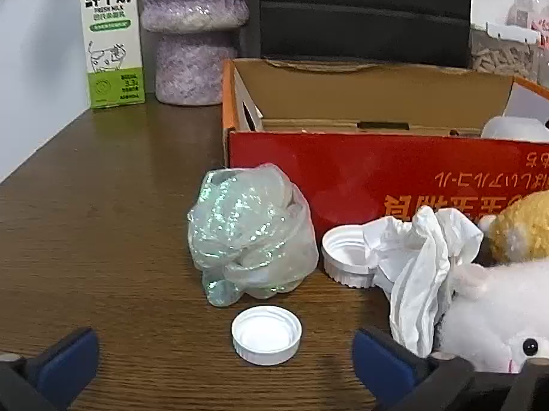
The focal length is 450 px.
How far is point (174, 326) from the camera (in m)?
0.21
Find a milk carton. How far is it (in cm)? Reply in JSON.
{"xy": [111, 23], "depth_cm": 51.4}
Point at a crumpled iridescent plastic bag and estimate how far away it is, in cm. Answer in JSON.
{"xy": [252, 235], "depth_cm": 19.6}
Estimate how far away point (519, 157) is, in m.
0.23
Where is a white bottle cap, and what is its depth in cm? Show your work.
Pixel: (267, 335)
Edge pixels: (232, 335), (301, 335)
Span in pixels = 301 - 232 = 69 px
True span ≈ 3.0 cm
Distance from the camera = focal length · true span / span in pixels = 450 · 3.0 / 69 = 19.6 cm
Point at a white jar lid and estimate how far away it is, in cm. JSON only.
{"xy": [347, 256], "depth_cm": 22.8}
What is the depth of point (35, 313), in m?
0.22
